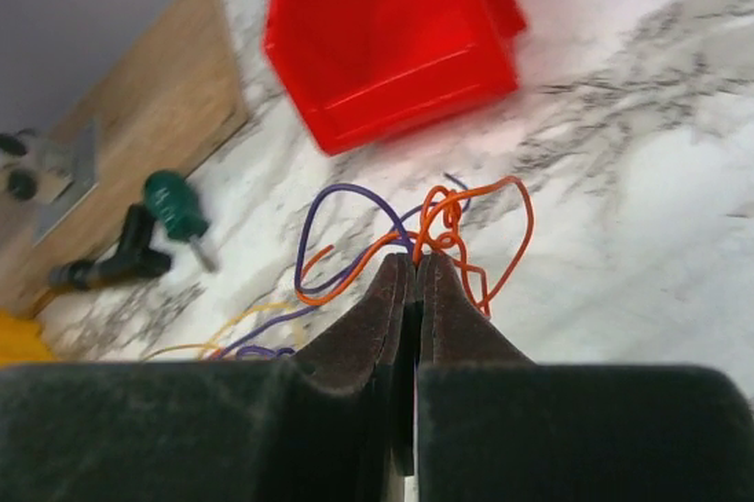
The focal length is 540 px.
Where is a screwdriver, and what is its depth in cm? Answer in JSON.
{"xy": [169, 198], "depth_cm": 37.8}
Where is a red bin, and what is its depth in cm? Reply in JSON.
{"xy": [395, 19], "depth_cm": 35.4}
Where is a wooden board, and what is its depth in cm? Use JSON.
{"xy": [167, 106], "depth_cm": 45.9}
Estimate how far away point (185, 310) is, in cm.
36.7
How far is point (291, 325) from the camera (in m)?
0.309
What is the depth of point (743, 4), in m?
0.233
